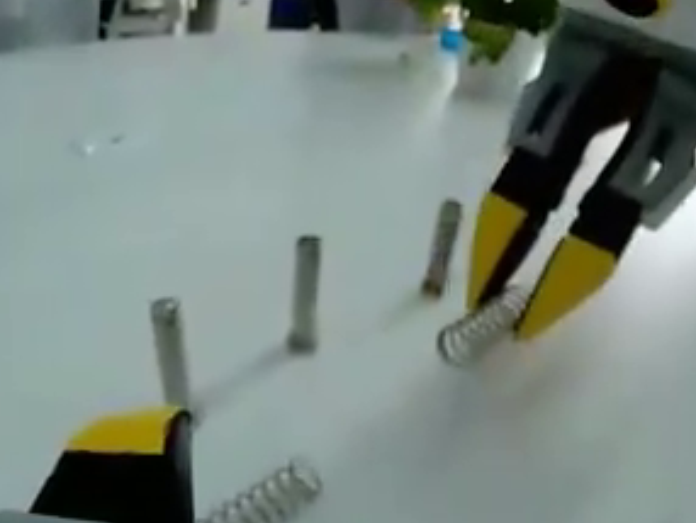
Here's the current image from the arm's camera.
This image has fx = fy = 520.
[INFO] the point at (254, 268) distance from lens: 313 mm
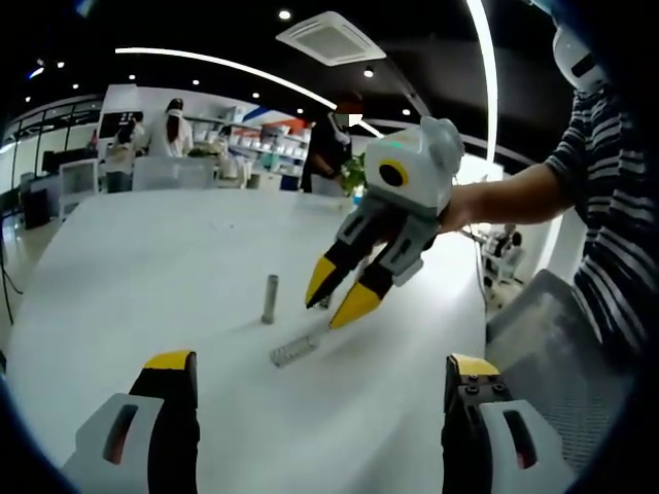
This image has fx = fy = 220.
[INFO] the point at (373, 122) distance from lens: 4807 mm
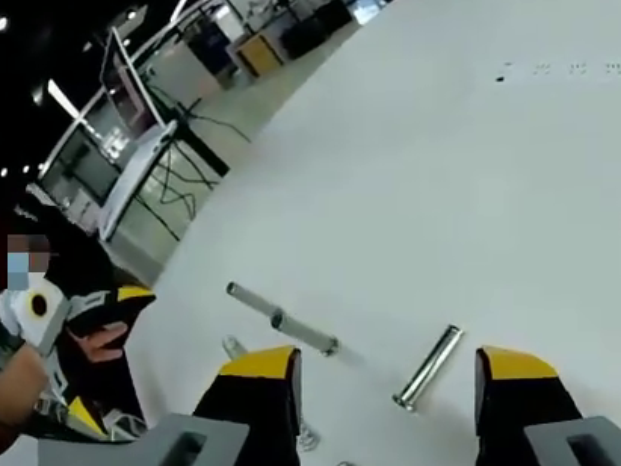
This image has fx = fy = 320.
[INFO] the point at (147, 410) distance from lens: 365 mm
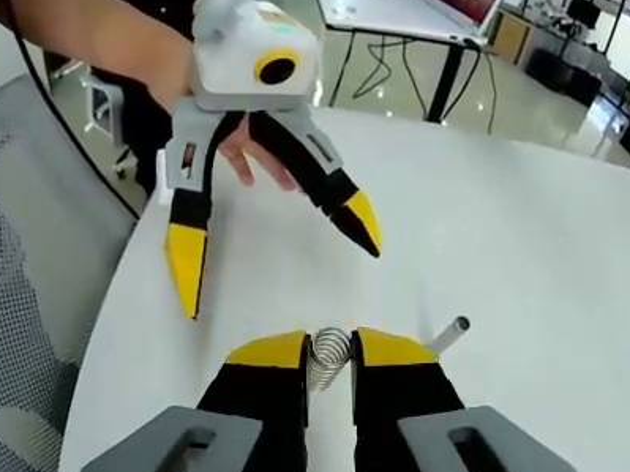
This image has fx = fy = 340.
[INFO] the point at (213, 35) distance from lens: 163 mm
